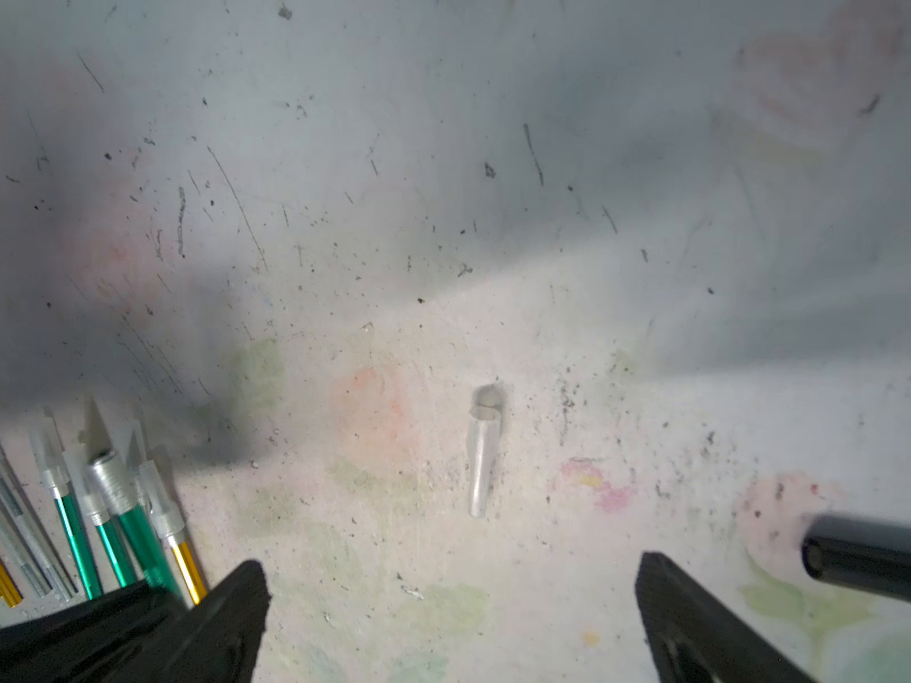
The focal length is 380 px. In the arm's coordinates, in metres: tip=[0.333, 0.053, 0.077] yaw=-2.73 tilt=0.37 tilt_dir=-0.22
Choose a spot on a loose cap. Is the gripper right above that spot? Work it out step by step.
Loose cap: pixel (482, 455)
Where the gripper would land: (493, 448)
Offset right in the image ≈ -0.004 m
Offset up in the image ≈ -0.004 m
Image right, in the arm's axes = (cos(yaw), sin(yaw)) = (cos(-2.73), sin(-2.73)) = (-0.916, -0.400)
Image up, in the arm's axes = (-sin(yaw), cos(yaw)) = (0.400, -0.916)
Move = offset right × image right + offset up × image up = -0.004 × (-0.916, -0.400) + (-0.004) × (0.400, -0.916) = (0.002, 0.005) m
Target = tip + move = (0.333, 0.053) + (0.002, 0.005) = (0.335, 0.058) m
Distance to move = √(0.002² + 0.005²) = 0.005 m
Lined up (within 0.02 m)? 0.005 < 0.02, so yes
